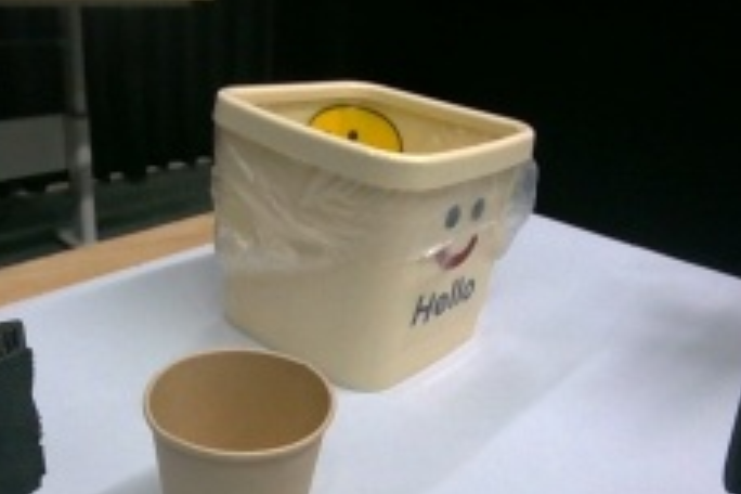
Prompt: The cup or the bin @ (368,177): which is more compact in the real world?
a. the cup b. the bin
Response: a.

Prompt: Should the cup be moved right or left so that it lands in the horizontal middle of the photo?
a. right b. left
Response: a.

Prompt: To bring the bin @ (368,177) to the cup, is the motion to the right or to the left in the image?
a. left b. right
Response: a.

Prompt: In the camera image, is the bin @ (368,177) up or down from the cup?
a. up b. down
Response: a.

